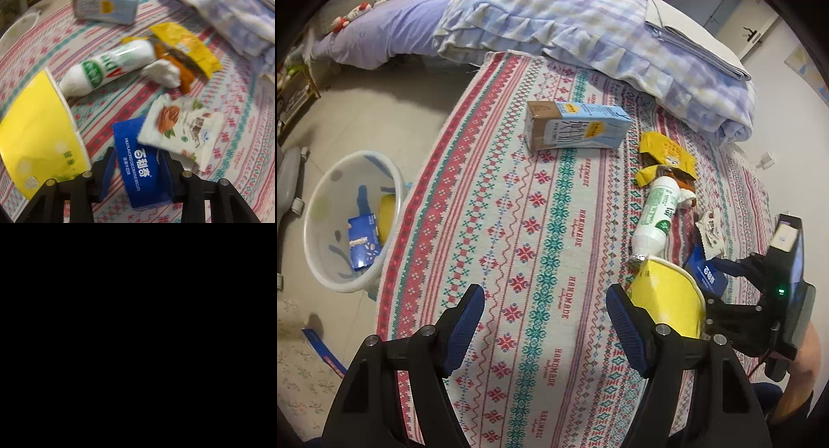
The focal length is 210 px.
The camera sees the box near (703, 275) at a depth of 213 millimetres.
The camera sees pixel (391, 152) at a depth of 510 millimetres.
The camera sees pixel (569, 178) at a depth of 229 millimetres.
The camera sees pixel (596, 399) at a depth of 166 millimetres.
The camera sees pixel (526, 64) at a depth of 273 millimetres.
The camera sees pixel (378, 150) at a depth of 500 millimetres.
